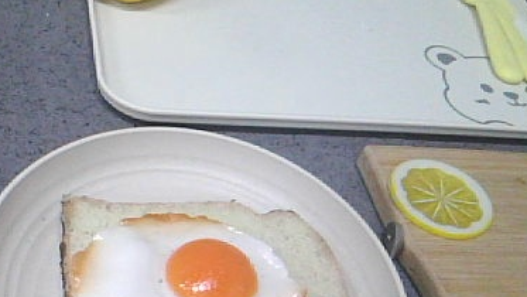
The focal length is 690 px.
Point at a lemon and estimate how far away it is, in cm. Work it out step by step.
Pixel: (437, 194)
Edges: (390, 182), (492, 216)
Size in pixels = √((492 − 390)² + (216 − 182)²) = 108 px
Physical size ≈ 5.9 cm
Depth = focal length × physical size / size in pixels = 690 × 5.9 / 108 = 37.7 cm
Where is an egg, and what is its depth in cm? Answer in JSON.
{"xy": [185, 296], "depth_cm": 30.6}
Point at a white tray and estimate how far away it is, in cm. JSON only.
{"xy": [321, 28], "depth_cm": 53.0}
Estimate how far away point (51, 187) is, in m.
0.349
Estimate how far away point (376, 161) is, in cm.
41.2
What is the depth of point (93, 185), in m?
0.362
